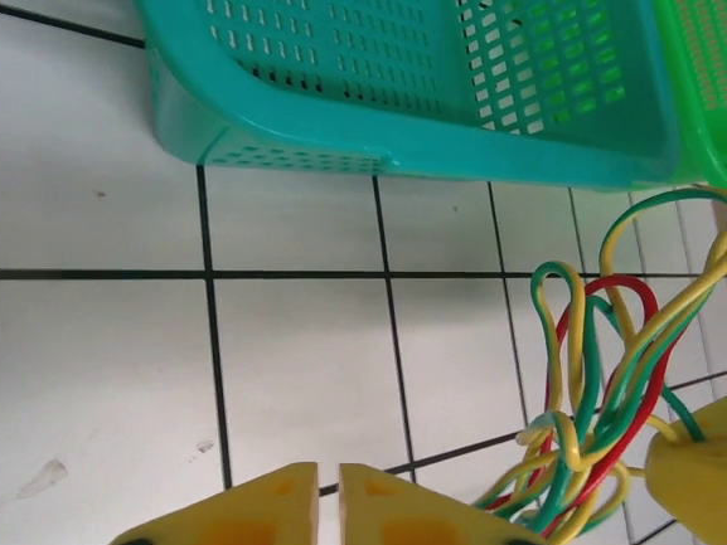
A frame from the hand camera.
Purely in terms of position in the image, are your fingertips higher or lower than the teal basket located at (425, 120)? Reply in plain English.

In the image, the fingertips appear lower than the teal basket located at (425, 120).

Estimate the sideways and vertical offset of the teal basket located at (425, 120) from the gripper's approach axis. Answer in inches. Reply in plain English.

The alignment correction needed for the teal basket located at (425, 120) in the gripper's frame is 1.1 in right and 2.2 in up.

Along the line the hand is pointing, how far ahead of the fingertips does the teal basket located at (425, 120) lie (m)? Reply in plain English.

Only counting the approach direction, the teal basket located at (425, 120) is forward of the fingertip plane by 0.081 m.

